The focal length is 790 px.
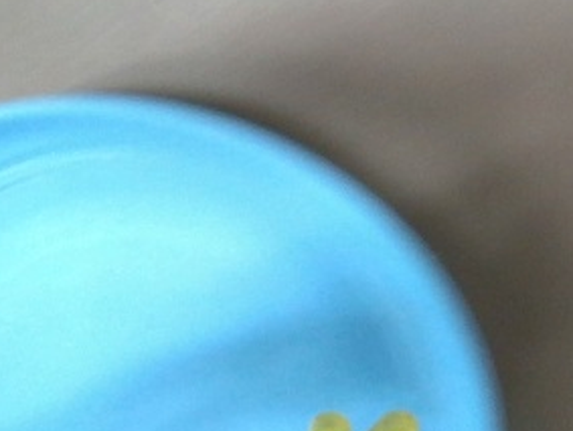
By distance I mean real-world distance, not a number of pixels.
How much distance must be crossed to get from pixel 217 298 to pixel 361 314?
0.040 meters

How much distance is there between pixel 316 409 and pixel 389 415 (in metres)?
0.077

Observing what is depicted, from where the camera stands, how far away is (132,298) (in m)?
0.224

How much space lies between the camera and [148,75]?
213mm

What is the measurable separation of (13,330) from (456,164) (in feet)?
0.429

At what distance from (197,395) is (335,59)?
0.337 ft

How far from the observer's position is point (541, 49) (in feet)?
0.648

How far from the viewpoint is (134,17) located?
20.9cm

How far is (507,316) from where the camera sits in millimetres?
219

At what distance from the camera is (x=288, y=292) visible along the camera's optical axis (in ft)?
0.713

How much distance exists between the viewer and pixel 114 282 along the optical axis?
0.224 metres

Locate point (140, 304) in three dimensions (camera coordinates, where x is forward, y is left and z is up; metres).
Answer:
(0.225, 0.039, -0.024)

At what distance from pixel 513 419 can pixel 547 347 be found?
25 millimetres

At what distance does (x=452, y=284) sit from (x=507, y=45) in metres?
0.068

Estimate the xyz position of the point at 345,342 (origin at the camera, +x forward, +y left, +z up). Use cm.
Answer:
(21.9, -1.7, -3.5)

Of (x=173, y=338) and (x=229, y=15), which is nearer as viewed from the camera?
(x=229, y=15)

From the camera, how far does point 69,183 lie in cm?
21.2

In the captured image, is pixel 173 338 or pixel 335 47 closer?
pixel 335 47

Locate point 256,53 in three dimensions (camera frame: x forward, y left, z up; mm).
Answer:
(207, 7, 42)

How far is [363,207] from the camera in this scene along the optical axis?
18.7 cm
